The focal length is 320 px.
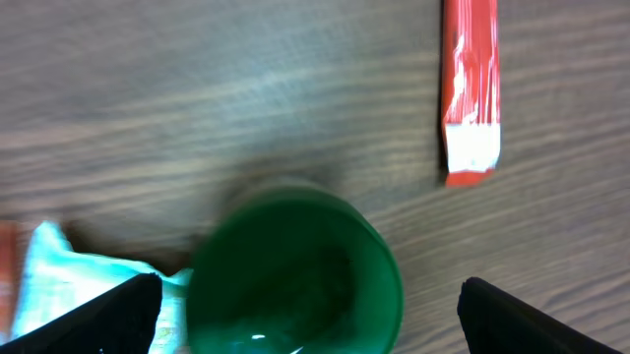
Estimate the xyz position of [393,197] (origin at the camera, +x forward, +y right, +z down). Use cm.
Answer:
(18.0, 4.6, 1.2)

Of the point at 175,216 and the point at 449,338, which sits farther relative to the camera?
the point at 449,338

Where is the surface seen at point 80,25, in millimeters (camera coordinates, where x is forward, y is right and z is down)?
(156, -114, -74)

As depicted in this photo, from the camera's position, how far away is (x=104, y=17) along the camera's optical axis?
15.7 cm

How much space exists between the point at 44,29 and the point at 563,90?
0.282 m

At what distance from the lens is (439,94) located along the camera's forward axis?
0.587 feet

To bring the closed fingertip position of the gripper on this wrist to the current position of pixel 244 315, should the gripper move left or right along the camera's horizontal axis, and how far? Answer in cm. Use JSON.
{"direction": "left", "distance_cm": 1.9}

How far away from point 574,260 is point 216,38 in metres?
0.247

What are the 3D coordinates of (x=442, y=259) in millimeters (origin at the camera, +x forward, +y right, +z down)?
(186, 76, 49)

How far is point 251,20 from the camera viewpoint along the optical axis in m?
0.165

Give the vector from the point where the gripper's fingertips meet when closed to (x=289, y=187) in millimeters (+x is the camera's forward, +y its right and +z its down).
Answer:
(78, -12, -28)

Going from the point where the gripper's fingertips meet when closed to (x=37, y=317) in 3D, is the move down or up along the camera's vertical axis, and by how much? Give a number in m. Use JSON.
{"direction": "down", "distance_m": 0.028}

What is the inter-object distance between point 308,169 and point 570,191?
0.161 meters

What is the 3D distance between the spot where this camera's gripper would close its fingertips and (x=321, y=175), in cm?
8.7

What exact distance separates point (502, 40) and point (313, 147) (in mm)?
125

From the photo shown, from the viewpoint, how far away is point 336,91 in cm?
17.2

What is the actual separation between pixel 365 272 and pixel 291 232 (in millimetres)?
25

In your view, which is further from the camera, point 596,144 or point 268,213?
point 596,144

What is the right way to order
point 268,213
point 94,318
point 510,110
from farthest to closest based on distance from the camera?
point 510,110 → point 268,213 → point 94,318

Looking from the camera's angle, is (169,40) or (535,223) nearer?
(169,40)

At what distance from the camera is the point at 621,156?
195 millimetres

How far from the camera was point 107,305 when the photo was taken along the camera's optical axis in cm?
7.2

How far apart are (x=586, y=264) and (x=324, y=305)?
0.200 metres

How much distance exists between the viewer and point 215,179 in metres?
0.168

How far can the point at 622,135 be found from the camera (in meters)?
0.194

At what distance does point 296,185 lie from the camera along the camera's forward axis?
6.83 inches

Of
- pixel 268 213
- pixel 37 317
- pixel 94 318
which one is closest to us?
pixel 94 318
